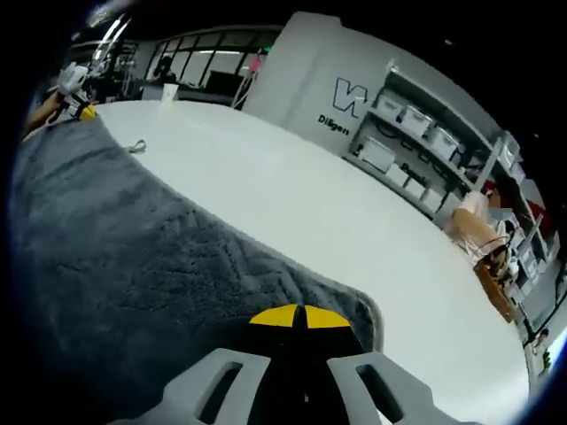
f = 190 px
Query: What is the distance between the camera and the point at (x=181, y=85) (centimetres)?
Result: 185.5 cm.
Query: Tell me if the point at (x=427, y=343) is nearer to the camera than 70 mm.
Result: No.
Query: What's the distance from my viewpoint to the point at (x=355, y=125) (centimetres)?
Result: 220.3 cm.
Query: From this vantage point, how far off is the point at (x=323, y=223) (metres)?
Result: 0.238 m.
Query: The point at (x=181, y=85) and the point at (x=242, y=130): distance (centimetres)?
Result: 269.7 cm.
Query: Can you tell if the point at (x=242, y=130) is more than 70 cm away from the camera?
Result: No.
